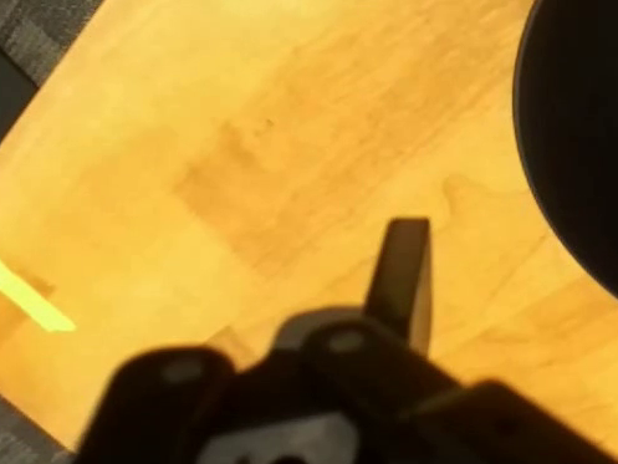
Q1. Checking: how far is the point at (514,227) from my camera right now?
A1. approx. 383 mm

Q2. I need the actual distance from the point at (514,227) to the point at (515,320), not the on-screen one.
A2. approx. 55 mm

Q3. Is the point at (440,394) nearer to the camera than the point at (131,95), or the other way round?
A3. the point at (440,394)

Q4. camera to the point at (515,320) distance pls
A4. approx. 417 mm

